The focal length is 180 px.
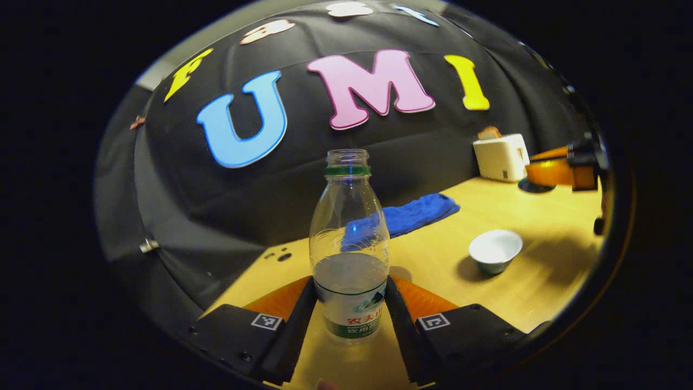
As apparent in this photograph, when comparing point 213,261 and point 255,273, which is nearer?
point 255,273

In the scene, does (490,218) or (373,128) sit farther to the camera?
(373,128)

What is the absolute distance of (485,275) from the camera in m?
0.15

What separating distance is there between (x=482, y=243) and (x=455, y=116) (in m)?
0.53

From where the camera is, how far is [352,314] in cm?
10.2

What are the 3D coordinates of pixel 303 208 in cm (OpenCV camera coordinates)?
(-14.8, 3.7, 53.5)

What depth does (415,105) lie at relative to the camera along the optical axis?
440 mm

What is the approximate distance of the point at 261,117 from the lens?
41.2cm

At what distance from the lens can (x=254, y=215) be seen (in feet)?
1.73

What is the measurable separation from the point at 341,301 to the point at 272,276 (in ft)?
1.26

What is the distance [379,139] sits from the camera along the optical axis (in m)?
0.47

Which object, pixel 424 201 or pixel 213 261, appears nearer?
pixel 424 201

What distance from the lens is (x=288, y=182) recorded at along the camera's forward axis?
19.55 inches

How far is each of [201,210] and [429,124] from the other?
892mm

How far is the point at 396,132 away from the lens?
0.47 m

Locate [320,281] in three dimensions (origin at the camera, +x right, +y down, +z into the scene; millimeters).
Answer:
(-20, 64, 105)

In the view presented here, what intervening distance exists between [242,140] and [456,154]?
700 mm
